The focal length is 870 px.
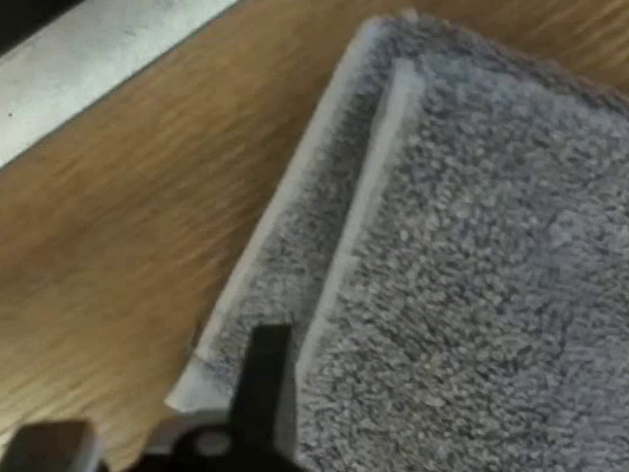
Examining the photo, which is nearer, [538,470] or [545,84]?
[545,84]

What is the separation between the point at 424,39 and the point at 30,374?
0.513 ft

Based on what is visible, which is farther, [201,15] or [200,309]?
[200,309]

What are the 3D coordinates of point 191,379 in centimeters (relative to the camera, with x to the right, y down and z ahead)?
(-3.6, 4.2, 25.7)

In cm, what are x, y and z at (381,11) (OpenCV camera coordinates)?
(1.7, -5.7, 22.0)

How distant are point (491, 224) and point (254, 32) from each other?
0.08 m

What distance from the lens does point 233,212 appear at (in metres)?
0.24

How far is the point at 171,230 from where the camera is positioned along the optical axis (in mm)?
249

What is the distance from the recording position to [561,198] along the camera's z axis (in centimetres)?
21.5

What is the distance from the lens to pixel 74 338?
10.43 inches

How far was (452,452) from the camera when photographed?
0.24 metres

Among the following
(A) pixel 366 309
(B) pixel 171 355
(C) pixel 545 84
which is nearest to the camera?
(C) pixel 545 84

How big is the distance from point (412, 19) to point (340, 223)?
5.6cm

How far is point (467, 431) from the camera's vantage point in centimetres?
23.8

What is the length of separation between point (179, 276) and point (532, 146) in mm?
107

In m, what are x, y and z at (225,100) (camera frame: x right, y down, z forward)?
(-0.023, -0.036, 0.235)

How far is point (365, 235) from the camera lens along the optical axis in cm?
22.7

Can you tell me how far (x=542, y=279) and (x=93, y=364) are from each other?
0.14m

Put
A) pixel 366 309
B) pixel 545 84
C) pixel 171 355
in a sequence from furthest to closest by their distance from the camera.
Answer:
pixel 171 355, pixel 366 309, pixel 545 84

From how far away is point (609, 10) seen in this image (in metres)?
0.21

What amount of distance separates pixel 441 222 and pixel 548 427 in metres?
0.07

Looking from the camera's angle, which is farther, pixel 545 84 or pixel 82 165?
pixel 82 165

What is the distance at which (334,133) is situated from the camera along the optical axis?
22.5 cm
